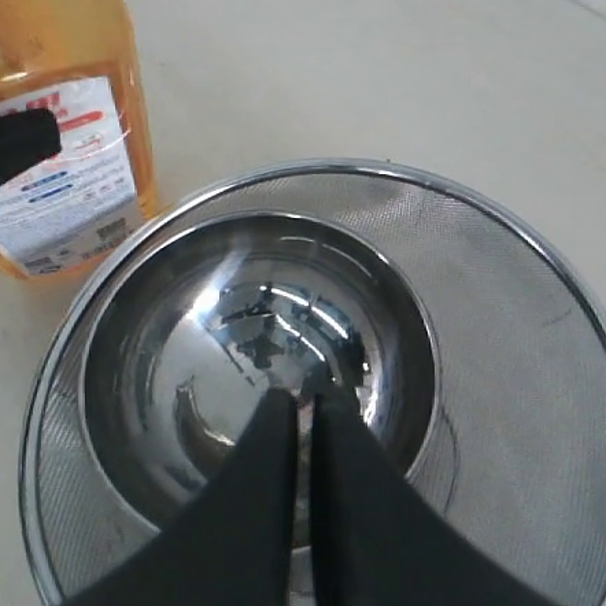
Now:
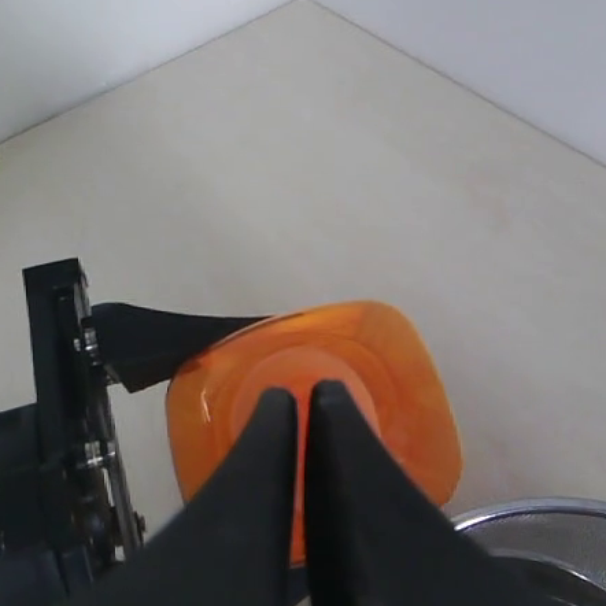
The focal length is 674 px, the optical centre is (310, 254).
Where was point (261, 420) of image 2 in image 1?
on the gripper
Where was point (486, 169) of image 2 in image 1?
out of view
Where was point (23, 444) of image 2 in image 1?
out of view
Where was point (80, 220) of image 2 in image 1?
out of view
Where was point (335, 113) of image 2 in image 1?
out of view
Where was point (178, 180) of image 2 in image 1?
out of view
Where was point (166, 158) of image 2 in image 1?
out of view
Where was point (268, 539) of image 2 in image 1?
on the gripper
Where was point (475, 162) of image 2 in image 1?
out of view
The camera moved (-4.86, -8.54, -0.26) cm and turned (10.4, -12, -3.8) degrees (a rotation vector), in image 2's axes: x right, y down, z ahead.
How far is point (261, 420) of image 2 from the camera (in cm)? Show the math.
Match in image 1: it moves with the camera, so can't triangulate
Estimated depth ≈ 10.1 cm
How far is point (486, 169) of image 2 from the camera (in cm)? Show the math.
Match in image 1: out of view, so can't triangulate
Estimated depth ≈ 55.7 cm
